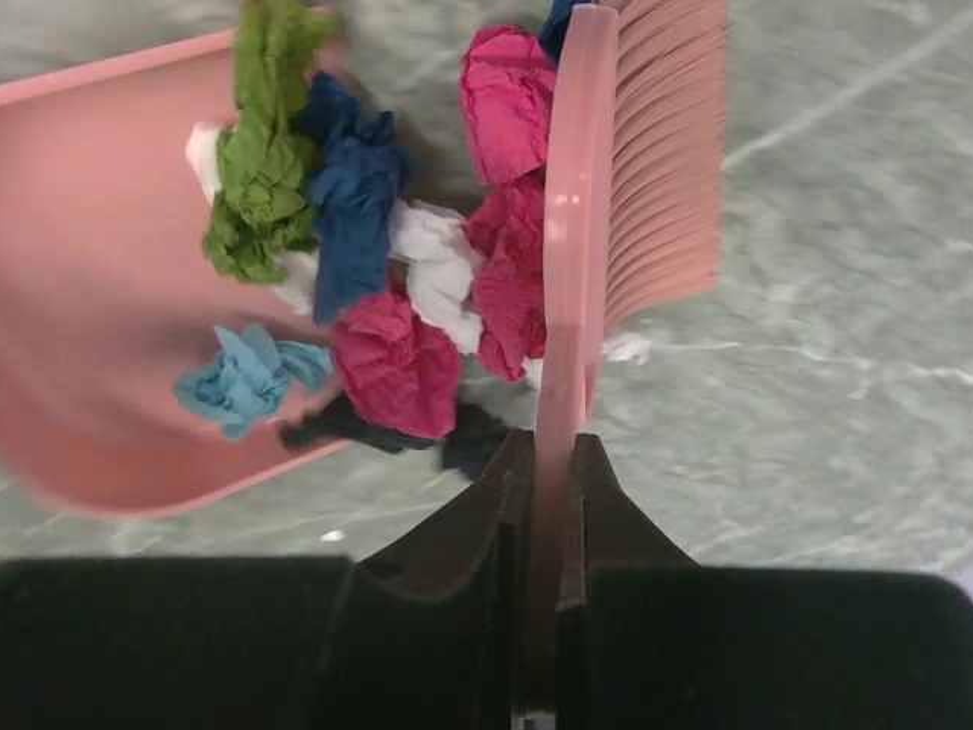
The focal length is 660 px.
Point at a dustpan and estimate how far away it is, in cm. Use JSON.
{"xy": [76, 297], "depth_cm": 20.2}
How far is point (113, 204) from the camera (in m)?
0.188
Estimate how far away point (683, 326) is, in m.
0.271
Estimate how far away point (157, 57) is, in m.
0.166
